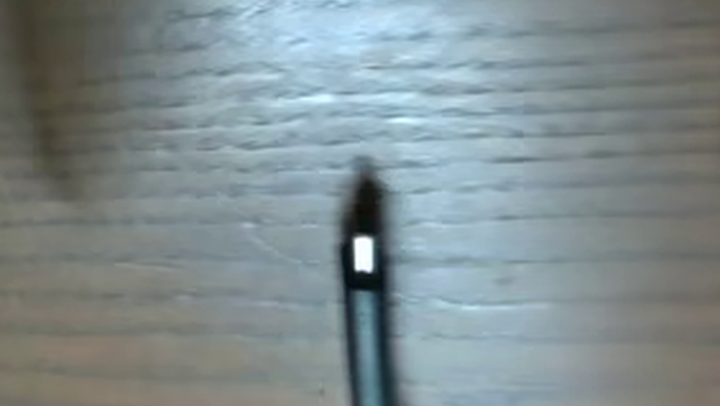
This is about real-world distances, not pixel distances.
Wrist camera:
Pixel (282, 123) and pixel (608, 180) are 4.2 centimeters apart.
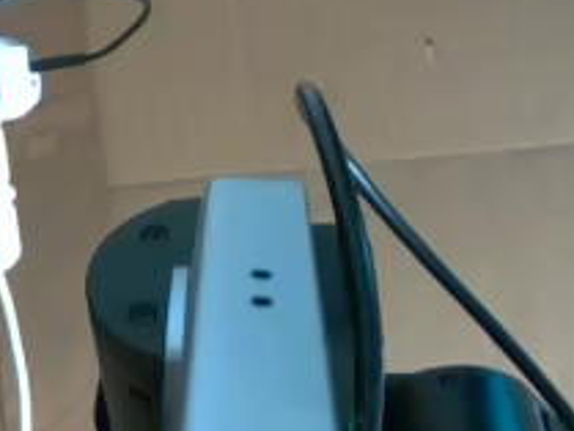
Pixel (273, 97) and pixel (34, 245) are 34.9 centimeters apart.
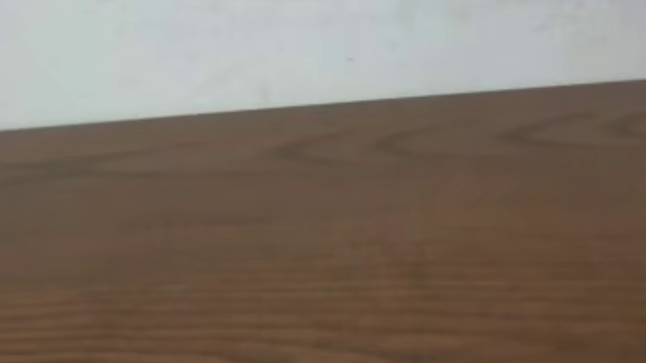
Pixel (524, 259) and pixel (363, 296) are 10.6 centimeters apart.
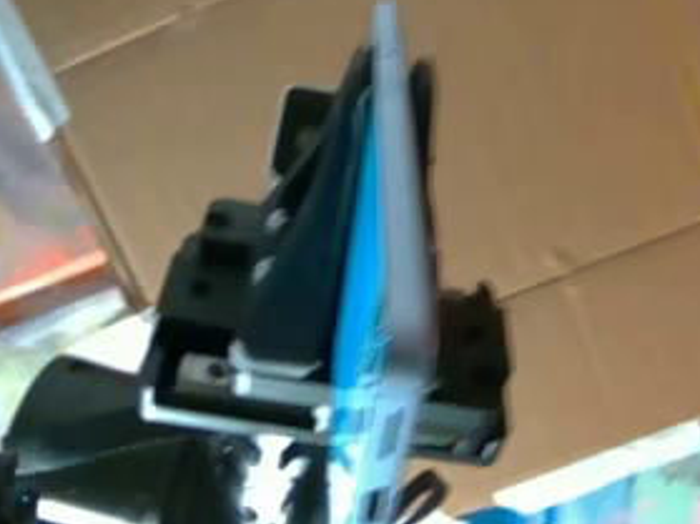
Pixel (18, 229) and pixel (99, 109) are 16.2 centimeters apart.
